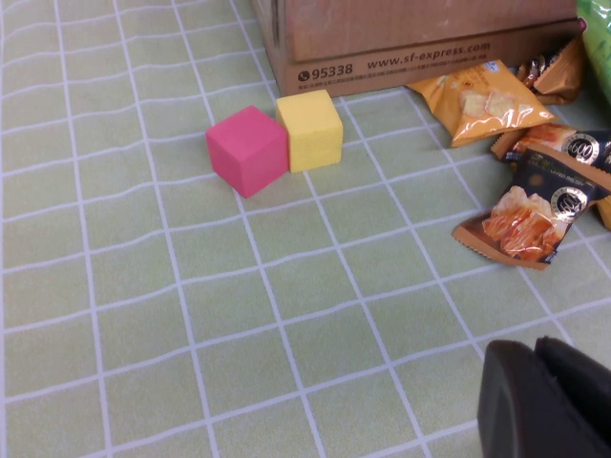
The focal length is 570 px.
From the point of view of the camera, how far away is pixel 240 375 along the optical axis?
30.8cm

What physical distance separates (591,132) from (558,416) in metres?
0.342

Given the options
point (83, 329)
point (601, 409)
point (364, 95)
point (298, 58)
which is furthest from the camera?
point (364, 95)

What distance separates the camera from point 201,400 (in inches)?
11.81

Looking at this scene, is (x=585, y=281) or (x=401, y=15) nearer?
(x=585, y=281)

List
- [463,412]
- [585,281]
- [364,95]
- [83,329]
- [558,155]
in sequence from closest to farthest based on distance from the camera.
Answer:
[463,412] < [83,329] < [585,281] < [558,155] < [364,95]

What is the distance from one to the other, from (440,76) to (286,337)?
23.7 cm

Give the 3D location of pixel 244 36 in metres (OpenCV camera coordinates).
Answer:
(-0.049, -0.171, 0.493)

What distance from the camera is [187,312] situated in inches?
13.00

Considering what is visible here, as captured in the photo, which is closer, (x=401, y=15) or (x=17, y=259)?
(x=17, y=259)

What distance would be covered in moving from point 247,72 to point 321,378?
26.5cm

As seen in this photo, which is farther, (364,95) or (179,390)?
(364,95)

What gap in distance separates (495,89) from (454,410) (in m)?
0.228

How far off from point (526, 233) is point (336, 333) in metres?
0.131

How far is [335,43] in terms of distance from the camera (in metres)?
0.394

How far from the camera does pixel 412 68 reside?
43.5 cm

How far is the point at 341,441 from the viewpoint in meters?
0.288

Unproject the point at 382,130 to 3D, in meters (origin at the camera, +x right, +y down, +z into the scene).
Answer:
(0.058, -0.079, 0.423)

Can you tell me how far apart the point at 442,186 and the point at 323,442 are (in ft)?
0.624

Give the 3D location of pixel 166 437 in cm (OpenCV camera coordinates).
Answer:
(-6.8, 10.0, 28.9)

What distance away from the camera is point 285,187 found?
38.8 cm

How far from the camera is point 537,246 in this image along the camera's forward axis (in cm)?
34.7

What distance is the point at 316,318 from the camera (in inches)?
12.95
